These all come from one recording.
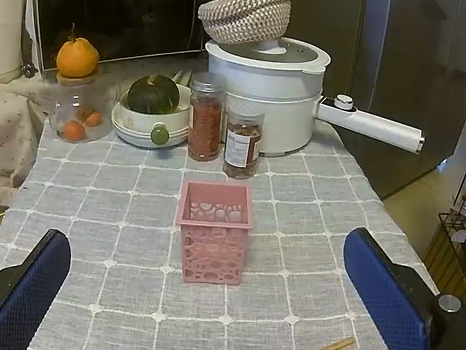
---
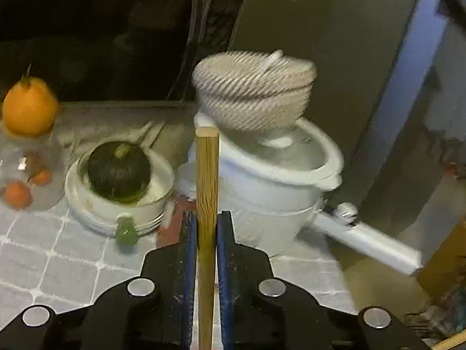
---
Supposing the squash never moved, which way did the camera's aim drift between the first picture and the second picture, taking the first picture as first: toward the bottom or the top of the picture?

the top

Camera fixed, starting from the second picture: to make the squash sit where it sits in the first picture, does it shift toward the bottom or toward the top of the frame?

toward the top

